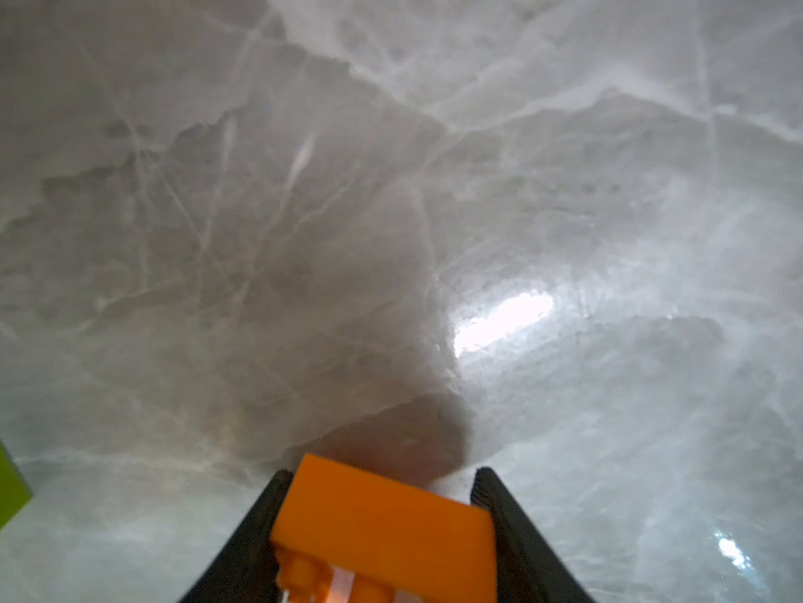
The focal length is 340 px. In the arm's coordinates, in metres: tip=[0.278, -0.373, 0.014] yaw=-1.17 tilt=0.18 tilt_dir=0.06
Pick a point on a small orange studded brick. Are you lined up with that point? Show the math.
Small orange studded brick: at (381, 528)
Going straight down, the gripper lands at: (379, 467)
Offset right in the picture ~ -0.002 m
Offset up in the picture ~ 0.013 m (as if seen from straight overhead; perspective puts the point's pixel below the landing spot)
Picture right, in the arm's axes = (cos(yaw), sin(yaw)) = (cos(-1.17), sin(-1.17)) = (0.390, -0.921)
Picture up, in the arm's axes = (-sin(yaw), cos(yaw)) = (0.921, 0.390)
Move = offset right * picture right + offset up * picture up = -0.002 * (0.390, -0.921) + 0.013 * (0.921, 0.390) = (0.011, 0.007) m
New position = tip + move = (0.278, -0.373) + (0.011, 0.007) = (0.289, -0.366) m
Length of the move = sqrt(0.011**2 + 0.007**2) = 0.013 m
Lined up (within 0.02 m)? 0.013 < 0.02, so yes
